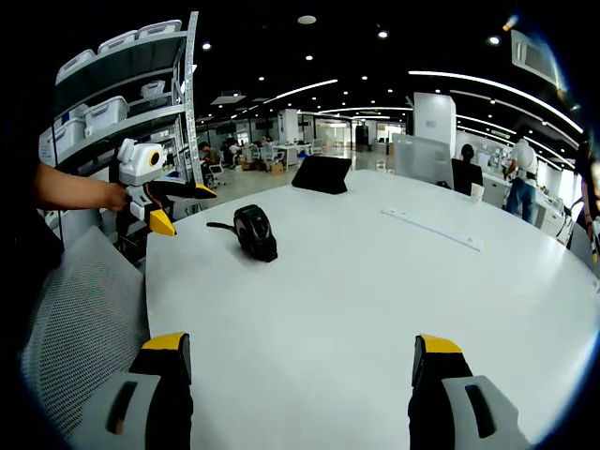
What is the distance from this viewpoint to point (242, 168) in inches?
204.89

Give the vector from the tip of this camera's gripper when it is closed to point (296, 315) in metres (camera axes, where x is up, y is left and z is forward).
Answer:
(-0.033, 0.012, 0.108)

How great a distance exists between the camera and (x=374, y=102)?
4.380m

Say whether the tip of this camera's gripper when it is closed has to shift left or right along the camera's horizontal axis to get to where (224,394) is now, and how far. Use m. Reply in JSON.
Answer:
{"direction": "left", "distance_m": 0.081}

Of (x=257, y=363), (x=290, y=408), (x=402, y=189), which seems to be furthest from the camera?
(x=402, y=189)

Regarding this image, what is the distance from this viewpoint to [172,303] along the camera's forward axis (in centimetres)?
24.7

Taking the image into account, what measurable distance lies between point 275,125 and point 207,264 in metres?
6.154

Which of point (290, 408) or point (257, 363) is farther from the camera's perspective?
point (257, 363)

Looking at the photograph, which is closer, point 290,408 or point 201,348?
point 290,408

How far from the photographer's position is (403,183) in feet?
2.635

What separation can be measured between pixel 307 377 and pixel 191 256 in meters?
0.326

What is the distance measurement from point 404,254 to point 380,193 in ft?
1.250

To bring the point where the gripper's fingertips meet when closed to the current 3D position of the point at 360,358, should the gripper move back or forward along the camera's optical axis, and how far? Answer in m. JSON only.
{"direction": "forward", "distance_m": 0.050}

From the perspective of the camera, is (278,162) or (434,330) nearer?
(434,330)

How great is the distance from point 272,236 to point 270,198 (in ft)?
1.143

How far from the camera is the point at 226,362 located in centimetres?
17.3

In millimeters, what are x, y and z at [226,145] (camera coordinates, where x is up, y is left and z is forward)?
(2731, 2240, 5071)

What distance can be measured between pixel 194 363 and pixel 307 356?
12.8 centimetres

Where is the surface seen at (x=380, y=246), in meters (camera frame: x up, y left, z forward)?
(-0.014, -0.148, 0.361)

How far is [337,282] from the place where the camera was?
283 mm

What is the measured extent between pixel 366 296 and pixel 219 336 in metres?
0.196

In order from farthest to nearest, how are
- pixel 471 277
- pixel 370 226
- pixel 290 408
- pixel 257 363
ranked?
pixel 370 226 > pixel 471 277 > pixel 257 363 > pixel 290 408

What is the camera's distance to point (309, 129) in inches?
202.96

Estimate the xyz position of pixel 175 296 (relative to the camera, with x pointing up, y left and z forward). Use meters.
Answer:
(-0.092, 0.201, 0.260)

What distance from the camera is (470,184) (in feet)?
4.885

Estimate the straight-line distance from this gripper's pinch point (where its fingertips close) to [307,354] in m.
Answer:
0.085

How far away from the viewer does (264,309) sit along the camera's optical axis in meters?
0.243
